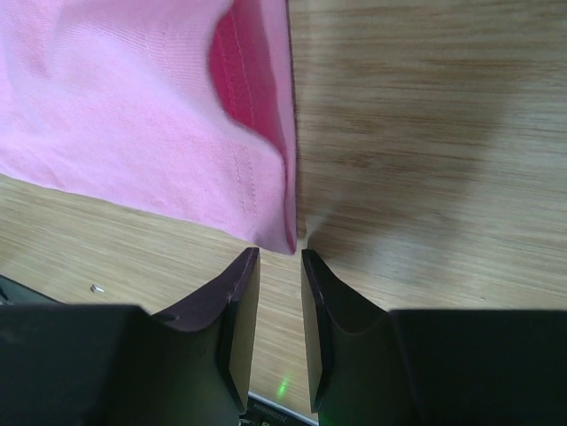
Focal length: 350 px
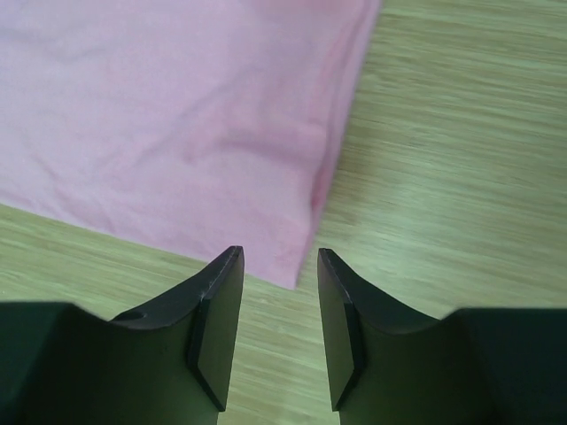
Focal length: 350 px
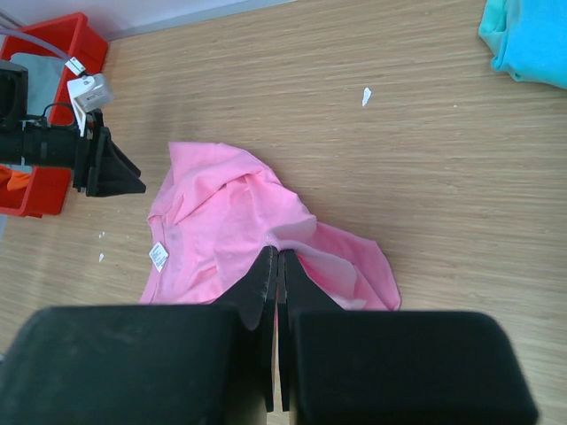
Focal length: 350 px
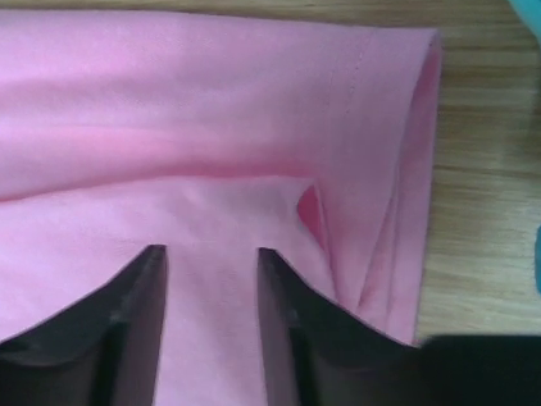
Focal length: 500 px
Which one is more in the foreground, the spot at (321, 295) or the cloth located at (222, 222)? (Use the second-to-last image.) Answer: I'd say the spot at (321, 295).
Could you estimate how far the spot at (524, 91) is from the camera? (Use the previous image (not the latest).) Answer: It's roughly 0.403 metres from the lens.
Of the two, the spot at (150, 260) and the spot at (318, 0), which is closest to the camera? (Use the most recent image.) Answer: The spot at (150, 260), it seems.
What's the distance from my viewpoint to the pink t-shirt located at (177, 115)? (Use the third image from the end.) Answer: Somewhere near 0.245 metres.
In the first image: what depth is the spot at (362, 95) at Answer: Around 0.094 metres.
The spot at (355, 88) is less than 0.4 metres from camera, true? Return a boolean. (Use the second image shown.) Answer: True
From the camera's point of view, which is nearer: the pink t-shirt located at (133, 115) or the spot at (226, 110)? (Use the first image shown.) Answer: Closer: the spot at (226, 110)
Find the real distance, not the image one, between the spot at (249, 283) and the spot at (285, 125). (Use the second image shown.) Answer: Looks like 0.120 metres.
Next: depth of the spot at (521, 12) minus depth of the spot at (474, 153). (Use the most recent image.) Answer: Something like -0.031 metres.
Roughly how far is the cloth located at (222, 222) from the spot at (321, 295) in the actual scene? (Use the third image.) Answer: Just about 0.436 metres.
